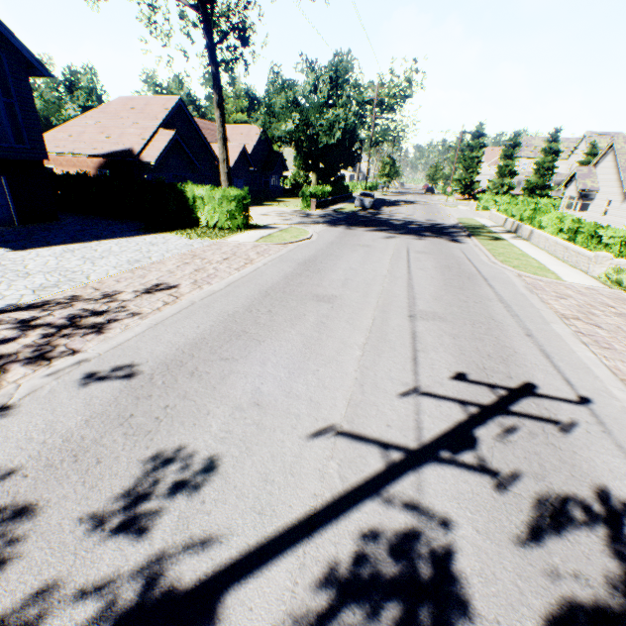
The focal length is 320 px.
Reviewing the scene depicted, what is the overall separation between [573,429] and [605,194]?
37243mm

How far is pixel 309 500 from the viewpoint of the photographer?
3.42 m

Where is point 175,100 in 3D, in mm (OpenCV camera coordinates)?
(-10232, -15841, 23537)

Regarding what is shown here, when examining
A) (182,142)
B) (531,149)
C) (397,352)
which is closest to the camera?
(397,352)

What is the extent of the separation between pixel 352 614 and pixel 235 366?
378cm

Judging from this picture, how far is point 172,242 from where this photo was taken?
14.3 metres

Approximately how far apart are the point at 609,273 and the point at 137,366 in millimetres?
15846

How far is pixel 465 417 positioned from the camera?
4.77 metres

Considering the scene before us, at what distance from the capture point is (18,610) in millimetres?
2467

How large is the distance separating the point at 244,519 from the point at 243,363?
112 inches

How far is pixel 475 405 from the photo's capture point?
16.5 ft

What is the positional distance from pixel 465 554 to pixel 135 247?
1424cm

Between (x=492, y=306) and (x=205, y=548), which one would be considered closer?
(x=205, y=548)

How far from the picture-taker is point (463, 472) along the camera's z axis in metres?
3.87

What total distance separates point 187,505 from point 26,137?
62.1 ft

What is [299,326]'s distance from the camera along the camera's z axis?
23.7 ft

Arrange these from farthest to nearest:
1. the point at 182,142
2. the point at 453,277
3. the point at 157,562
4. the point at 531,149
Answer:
the point at 531,149
the point at 182,142
the point at 453,277
the point at 157,562

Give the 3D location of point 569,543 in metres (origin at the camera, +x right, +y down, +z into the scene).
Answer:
(2.55, 2.30, 3.18)

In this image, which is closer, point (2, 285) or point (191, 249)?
point (2, 285)

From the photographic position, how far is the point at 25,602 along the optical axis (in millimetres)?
2512

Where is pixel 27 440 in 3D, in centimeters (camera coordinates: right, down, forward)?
(-353, 157, 391)

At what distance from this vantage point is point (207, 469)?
3684mm

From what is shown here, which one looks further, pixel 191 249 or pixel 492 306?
pixel 191 249
